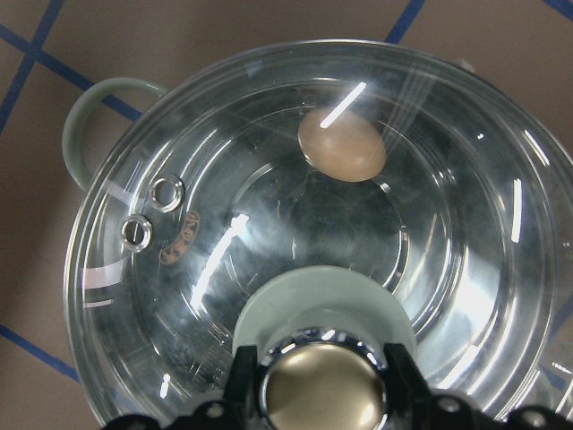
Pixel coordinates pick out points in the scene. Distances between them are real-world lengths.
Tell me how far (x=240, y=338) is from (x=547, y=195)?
0.482 feet

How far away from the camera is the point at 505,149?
0.605 ft

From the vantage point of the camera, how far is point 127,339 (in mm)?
203

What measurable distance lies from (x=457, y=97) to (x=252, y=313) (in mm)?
127

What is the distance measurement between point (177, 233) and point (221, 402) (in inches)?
4.46

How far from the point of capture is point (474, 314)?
0.216 metres

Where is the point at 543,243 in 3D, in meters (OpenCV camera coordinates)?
(0.115, 0.014, 0.190)

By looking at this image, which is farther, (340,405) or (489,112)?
(489,112)

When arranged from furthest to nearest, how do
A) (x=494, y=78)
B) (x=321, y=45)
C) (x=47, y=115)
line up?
(x=47, y=115), (x=494, y=78), (x=321, y=45)

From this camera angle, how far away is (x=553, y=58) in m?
0.306

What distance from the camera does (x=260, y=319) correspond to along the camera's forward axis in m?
0.159

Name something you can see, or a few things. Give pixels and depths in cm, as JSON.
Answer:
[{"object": "small tan-brown oval egg", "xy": [342, 142], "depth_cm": 21.6}, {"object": "beige knob", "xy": [322, 394], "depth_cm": 13.0}]

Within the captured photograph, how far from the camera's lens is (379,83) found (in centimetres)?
18.7

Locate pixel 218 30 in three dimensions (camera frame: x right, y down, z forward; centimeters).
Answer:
(-5.7, -14.0, 31.8)

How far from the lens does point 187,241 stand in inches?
8.44

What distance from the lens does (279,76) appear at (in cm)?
18.7

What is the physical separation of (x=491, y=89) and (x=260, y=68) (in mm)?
100

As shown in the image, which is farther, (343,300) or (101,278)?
(101,278)
